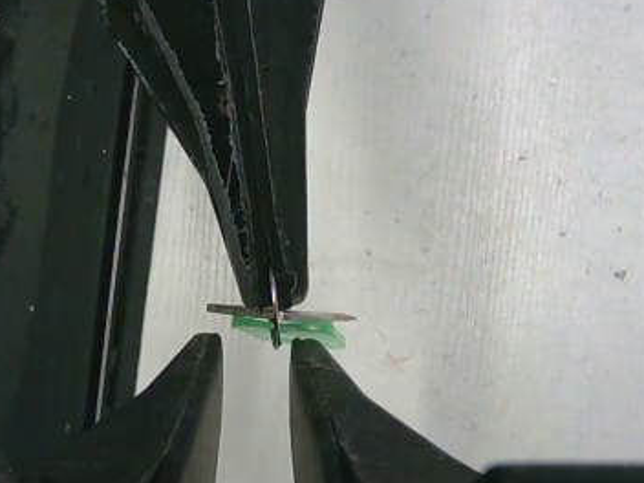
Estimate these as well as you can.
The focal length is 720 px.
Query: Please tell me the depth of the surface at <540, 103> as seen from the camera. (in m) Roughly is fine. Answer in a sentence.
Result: The surface at <540, 103> lies at roughly 0.34 m from the camera.
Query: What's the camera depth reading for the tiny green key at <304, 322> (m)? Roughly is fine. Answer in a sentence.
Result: The depth of the tiny green key at <304, 322> is 0.15 m.
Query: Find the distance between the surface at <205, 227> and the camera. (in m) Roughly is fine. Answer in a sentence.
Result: In camera coordinates, the surface at <205, 227> has a depth of 0.36 m.
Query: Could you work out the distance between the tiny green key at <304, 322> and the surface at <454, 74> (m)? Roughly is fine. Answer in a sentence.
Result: From the tiny green key at <304, 322> to the surface at <454, 74> it is 0.23 m.
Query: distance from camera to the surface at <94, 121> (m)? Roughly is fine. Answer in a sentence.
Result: The surface at <94, 121> sits 0.36 m from the camera.
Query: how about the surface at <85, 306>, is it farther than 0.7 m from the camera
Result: no
